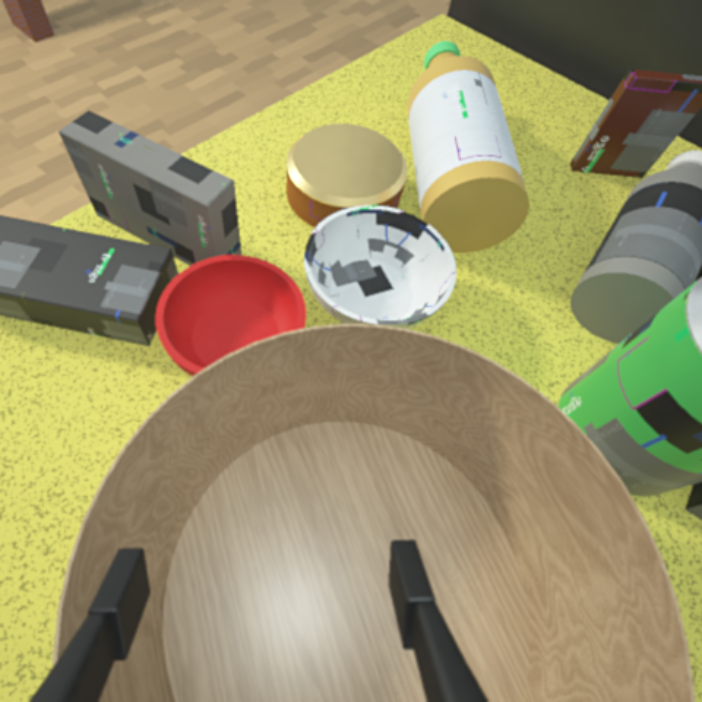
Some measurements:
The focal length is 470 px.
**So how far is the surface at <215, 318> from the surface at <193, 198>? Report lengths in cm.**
about 7.1 cm

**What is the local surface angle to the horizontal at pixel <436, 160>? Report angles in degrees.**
about 56°

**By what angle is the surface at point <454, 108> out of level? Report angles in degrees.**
about 25°

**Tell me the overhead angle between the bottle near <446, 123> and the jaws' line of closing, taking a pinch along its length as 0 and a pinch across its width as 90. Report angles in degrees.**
about 87°

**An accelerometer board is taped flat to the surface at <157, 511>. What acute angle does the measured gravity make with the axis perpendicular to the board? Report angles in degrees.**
about 76°

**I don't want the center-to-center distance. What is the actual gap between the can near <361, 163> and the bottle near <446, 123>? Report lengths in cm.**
about 0.7 cm

